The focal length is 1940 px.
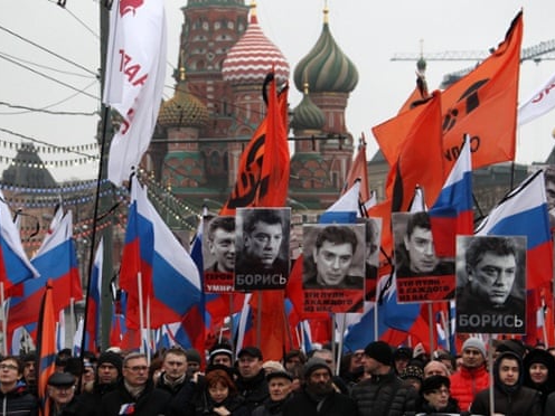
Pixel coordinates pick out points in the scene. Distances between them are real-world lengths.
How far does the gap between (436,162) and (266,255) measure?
204 centimetres

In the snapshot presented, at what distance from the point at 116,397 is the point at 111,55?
3.70 m

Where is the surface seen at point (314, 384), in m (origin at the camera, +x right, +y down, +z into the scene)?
(0.20, 0.92, 10.16)

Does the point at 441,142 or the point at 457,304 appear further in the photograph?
the point at 441,142

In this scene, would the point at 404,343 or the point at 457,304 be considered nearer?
the point at 457,304

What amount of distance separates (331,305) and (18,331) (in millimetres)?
7775

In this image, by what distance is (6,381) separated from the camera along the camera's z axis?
37.0ft

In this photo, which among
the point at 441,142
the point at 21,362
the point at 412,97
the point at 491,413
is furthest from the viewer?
the point at 412,97

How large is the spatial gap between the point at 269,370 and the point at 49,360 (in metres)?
1.92

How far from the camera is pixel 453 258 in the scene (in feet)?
44.7

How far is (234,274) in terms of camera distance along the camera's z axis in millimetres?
14046

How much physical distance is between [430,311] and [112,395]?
10.4 feet

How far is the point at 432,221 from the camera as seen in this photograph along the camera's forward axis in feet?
44.4

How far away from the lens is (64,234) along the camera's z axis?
19.4 meters

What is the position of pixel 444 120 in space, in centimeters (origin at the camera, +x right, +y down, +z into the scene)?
(144, -76, 1672)

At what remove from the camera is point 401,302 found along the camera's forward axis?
13.3 m

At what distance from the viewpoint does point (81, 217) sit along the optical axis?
79718 millimetres

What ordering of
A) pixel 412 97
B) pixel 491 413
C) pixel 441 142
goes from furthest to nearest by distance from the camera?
pixel 412 97 → pixel 441 142 → pixel 491 413

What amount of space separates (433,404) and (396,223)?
12.9 ft

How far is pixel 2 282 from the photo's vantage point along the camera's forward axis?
1621 cm

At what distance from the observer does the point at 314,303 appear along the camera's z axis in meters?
13.4

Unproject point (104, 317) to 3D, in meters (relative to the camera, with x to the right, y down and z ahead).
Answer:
(-1.65, 1.04, 18.54)
